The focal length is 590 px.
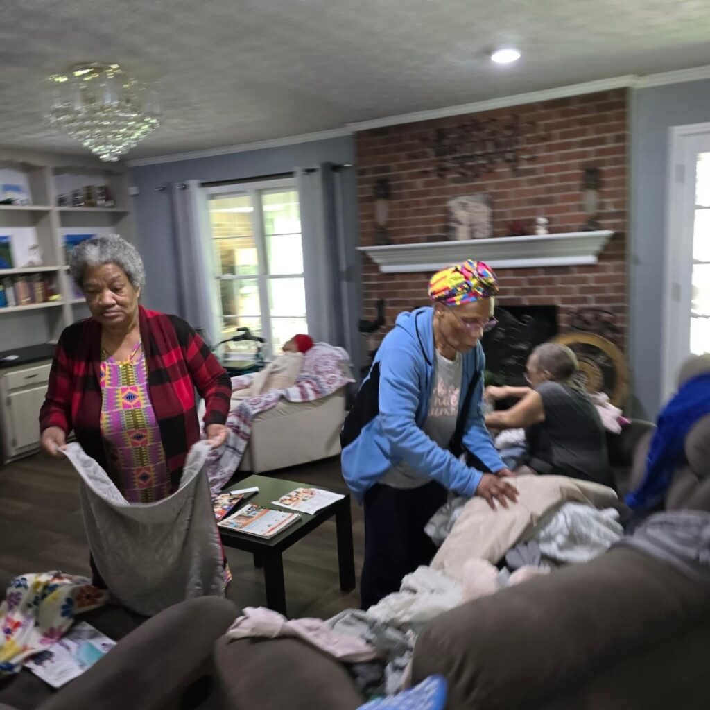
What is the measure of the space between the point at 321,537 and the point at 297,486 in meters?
0.62

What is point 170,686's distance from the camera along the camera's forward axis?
3.92 ft

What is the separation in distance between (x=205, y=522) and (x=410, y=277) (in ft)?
10.1

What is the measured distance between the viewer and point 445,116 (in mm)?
4117

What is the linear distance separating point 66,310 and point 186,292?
1.02 metres

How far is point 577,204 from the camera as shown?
3832mm

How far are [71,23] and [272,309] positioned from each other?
10.8ft

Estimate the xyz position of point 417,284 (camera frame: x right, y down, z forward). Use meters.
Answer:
(0.48, -0.53, 4.49)

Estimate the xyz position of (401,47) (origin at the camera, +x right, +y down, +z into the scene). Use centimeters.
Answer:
(21, -143, 275)

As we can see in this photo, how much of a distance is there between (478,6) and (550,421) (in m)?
1.63

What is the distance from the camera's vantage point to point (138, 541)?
5.53 feet

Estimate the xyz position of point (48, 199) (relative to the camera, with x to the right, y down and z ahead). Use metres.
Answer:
(-2.58, -1.31, 4.99)

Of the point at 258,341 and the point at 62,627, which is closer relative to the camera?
the point at 62,627

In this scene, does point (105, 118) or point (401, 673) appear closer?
point (401, 673)

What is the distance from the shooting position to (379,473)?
1695 mm

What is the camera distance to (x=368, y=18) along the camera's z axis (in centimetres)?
237

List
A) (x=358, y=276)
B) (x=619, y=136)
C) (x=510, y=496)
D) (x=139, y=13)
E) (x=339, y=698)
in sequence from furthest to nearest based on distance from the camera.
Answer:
(x=358, y=276), (x=619, y=136), (x=139, y=13), (x=510, y=496), (x=339, y=698)

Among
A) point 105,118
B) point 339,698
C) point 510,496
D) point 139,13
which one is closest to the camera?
point 339,698

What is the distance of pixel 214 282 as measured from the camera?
563 centimetres

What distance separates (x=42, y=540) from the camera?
313cm

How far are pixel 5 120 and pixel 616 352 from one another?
415 cm

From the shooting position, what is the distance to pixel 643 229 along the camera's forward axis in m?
3.73

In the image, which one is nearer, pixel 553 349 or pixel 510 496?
pixel 510 496
